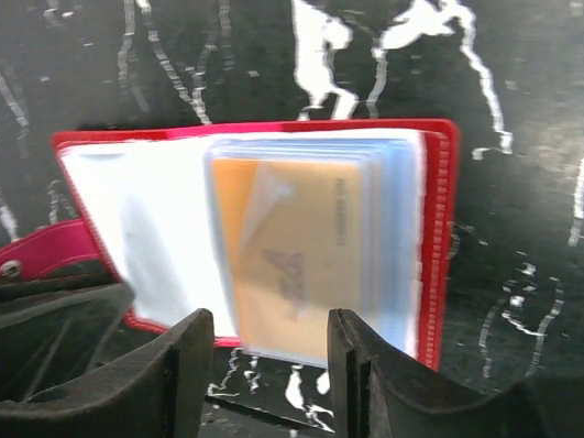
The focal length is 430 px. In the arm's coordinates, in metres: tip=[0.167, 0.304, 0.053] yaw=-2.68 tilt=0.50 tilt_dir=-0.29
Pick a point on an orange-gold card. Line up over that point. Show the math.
Orange-gold card: at (290, 215)
Going straight down, the gripper lands at: (292, 283)
Error right in the image ≈ 0.000 m
Error up in the image ≈ 0.029 m
Image right, in the arm's axes = (cos(yaw), sin(yaw)) = (cos(-2.68), sin(-2.68)) = (-0.895, -0.445)
Image up, in the arm's axes = (-sin(yaw), cos(yaw)) = (0.445, -0.895)
Move = error right * image right + error up * image up = 0.000 * (-0.895, -0.445) + 0.029 * (0.445, -0.895) = (0.013, -0.026) m
New position = tip + move = (0.167, 0.304) + (0.013, -0.026) = (0.180, 0.278) m
Distance to move = sqrt(0.013^2 + (-0.026)^2) = 0.029 m
Lined up before the move (within 0.02 m)? 0.029 >= 0.02, so no
